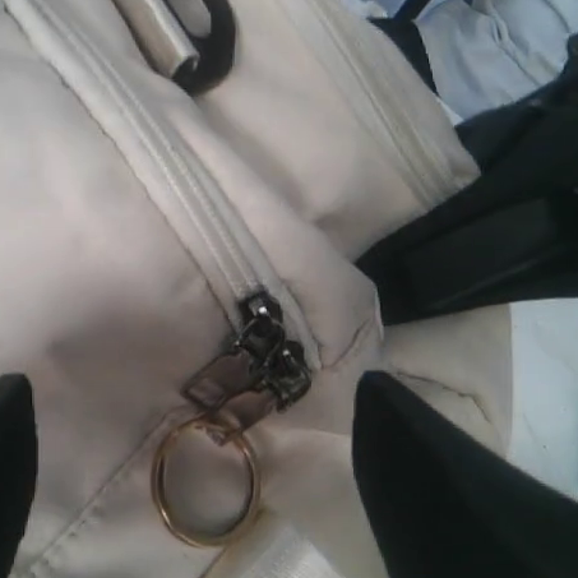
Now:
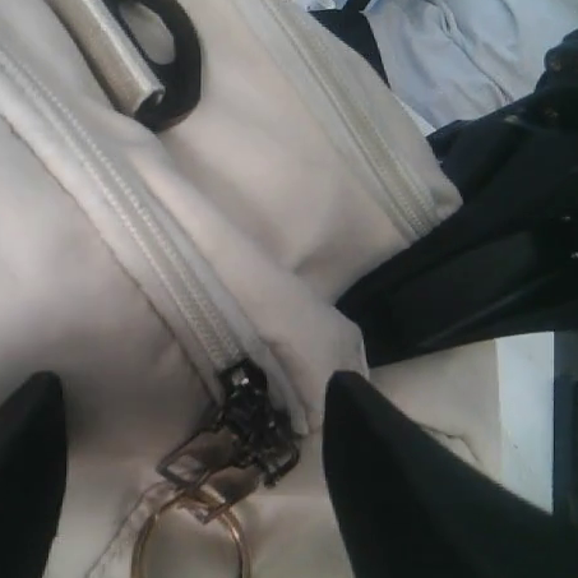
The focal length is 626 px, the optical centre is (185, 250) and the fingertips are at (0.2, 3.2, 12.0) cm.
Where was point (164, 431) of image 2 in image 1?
[186, 360]
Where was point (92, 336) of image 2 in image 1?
[124, 262]
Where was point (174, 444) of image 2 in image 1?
[195, 368]
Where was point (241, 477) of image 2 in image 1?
[256, 403]
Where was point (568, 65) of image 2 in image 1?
out of view
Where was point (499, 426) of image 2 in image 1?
[511, 390]
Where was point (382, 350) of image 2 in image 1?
[397, 310]
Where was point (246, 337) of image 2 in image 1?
[265, 273]
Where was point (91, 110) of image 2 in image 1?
[133, 69]
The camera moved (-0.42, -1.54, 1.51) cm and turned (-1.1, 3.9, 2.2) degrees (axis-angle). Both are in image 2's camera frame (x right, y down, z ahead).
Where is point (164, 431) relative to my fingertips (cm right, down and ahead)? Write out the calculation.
Same point in image 1: (186, 360)
Lens distortion: small
With the camera's turn undone = (186, 360) rotated by (1.1, -3.9, -2.2) degrees = (147, 349)
Disparity in y = 349 - 431 = -82 px
Pixels from centre = 349 - 250 = 99 px
Depth = (focal length * move down - pixels from centre * move ahead) / disparity = (626 * (-1.54) - 99 * 1.51) / (-82) = (-964.04 - 149.49) / (-82) = -1113.53 / (-82) = 13.6 cm
Right of the camera = (x - centre x) * depth / focal length = (164 - 185) * 13.6 / 626 = -0.5 cm
Down from the camera = (y - centre y) * depth / focal length = (431 - 250) * 13.6 / 626 = 3.9 cm
From the fingertips = (right, down, depth) - fingertips = (-0.5, 3.9, 13.6) - (0.2, 3.2, 12.0) = (-0.7, 0.7, 1.6) cm
Would closing now pinch that exact spot? maybe
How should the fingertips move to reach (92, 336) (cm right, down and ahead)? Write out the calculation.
Same point in image 1: (124, 262)
Lens distortion: small
With the camera's turn undone = (124, 262) rotated by (1.1, -3.9, -2.2) degrees = (81, 253)
Disparity in y = 253 - 336 = -83 px
Pixels from centre = 253 - 250 = 3 px
Depth = (focal length * move down - pixels from centre * move ahead) / disparity = (626 * (-1.54) - 3 * 1.51) / (-83) = (-964.04 - 4.53) / (-83) = -968.57 / (-83) = 11.7 cm
Right of the camera = (x - centre x) * depth / focal length = (92 - 185) * 11.7 / 626 = -1.7 cm
Down from the camera = (y - centre y) * depth / focal length = (336 - 250) * 11.7 / 626 = 1.6 cm
From the fingertips = (right, down, depth) - fingertips = (-1.7, 1.6, 11.7) - (0.2, 3.2, 12.0) = (-1.9, -1.6, -0.3) cm
Would closing now pinch that exact spot? maybe
